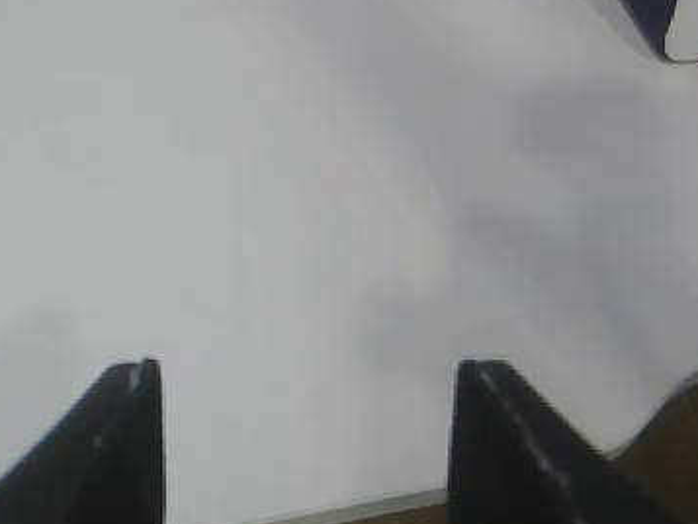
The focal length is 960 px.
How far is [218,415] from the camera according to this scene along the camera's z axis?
355mm

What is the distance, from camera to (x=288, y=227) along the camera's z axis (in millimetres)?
399

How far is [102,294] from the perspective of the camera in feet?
1.243

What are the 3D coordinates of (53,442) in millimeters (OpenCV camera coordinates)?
(-29, 18, 95)

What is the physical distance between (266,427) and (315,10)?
0.713 ft

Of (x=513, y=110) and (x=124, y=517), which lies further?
(x=513, y=110)

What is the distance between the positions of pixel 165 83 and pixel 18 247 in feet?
0.346

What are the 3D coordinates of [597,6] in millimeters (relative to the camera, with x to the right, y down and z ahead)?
(122, -126, 476)

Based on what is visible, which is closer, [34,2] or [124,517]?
[124,517]

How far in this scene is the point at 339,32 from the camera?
1.514 feet

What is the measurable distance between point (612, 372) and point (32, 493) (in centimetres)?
31.3

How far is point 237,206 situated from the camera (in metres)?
0.404

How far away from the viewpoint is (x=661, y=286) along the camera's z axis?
0.393 m

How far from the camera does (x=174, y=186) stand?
0.408 m

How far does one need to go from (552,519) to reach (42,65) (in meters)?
0.408

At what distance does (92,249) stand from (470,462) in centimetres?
30.4

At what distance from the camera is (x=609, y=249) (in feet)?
1.313

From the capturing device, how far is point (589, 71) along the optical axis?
45.3 cm

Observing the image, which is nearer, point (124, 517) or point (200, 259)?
point (124, 517)

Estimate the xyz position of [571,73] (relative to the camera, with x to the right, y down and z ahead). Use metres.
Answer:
(0.104, -0.088, 0.452)

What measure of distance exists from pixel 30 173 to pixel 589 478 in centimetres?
35.9
